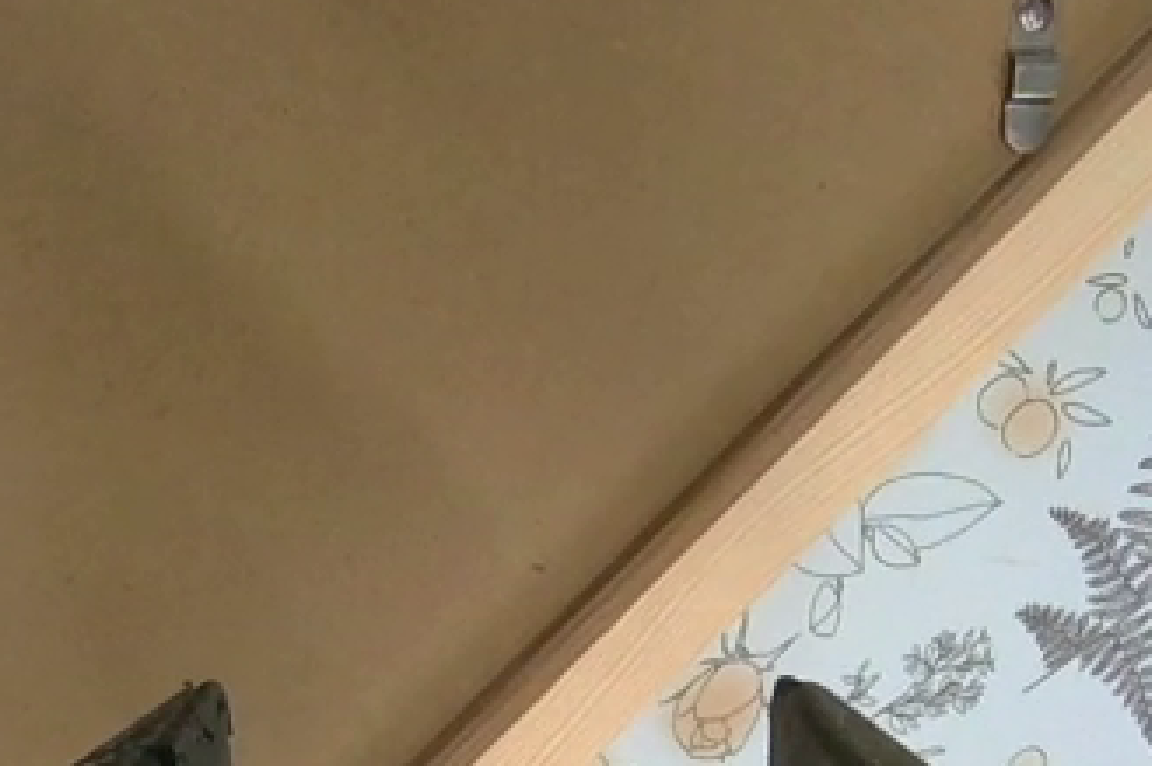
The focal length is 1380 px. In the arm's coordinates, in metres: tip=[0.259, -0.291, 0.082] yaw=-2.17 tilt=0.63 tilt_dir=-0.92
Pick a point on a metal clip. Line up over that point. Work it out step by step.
Metal clip: at (1034, 43)
Going straight down, the gripper lands at: (407, 557)
Gap right in the picture ≈ 0.095 m
Gap up in the picture ≈ 0.075 m
Picture right, in the arm's axes = (cos(yaw), sin(yaw)) = (cos(-2.17), sin(-2.17)) = (-0.564, -0.826)
Picture up, in the arm's axes = (-sin(yaw), cos(yaw)) = (0.826, -0.564)
Move = gap right × picture right + gap up × picture up = 0.095 × (-0.564, -0.826) + 0.075 × (0.826, -0.564) = (0.008, -0.121) m
Target = tip + move = (0.259, -0.291) + (0.008, -0.121) = (0.267, -0.412) m
Distance to move = √(0.008² + (-0.121)²) = 0.121 m
Lined up to begin with (within 0.02 m)? 0.121 ≥ 0.02, so no
